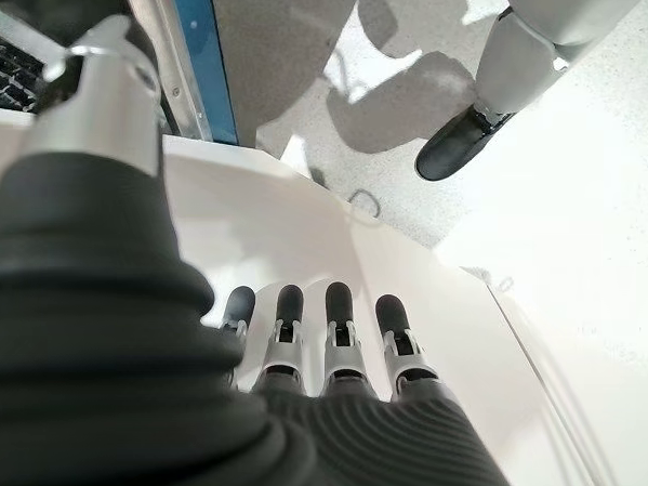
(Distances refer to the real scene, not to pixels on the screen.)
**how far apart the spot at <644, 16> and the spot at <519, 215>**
about 29.2 cm

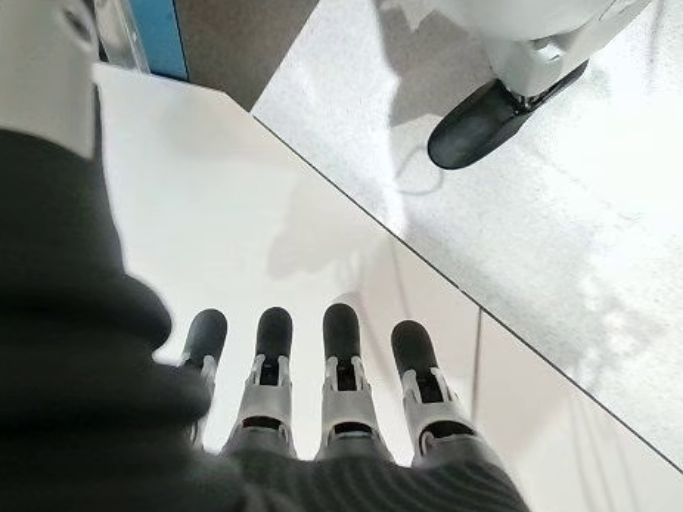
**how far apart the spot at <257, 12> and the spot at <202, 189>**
about 39.9 cm

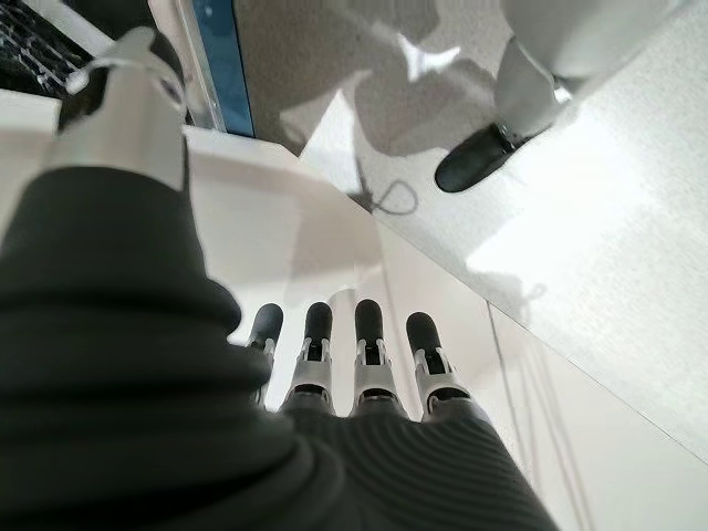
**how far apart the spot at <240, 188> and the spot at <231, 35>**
about 17.2 cm

